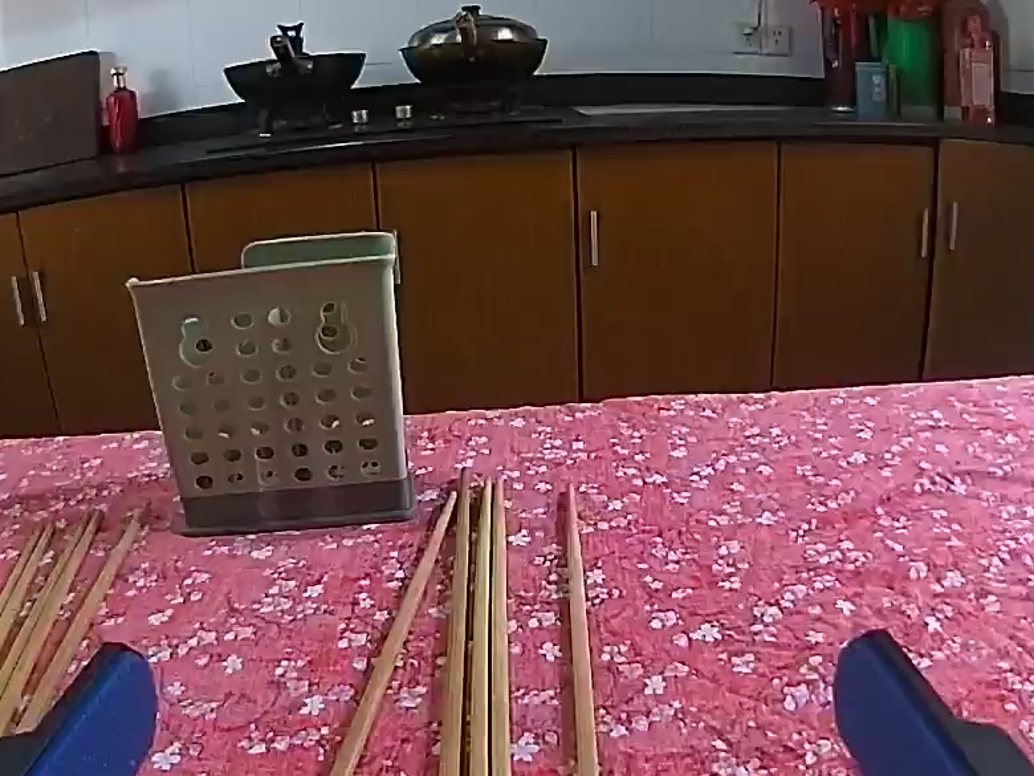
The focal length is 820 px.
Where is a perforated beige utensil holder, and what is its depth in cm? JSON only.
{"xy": [273, 365], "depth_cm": 38.9}
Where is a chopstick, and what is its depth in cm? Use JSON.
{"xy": [414, 592], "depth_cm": 35.5}
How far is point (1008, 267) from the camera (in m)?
1.604
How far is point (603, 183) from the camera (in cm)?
150.7
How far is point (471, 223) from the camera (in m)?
1.521
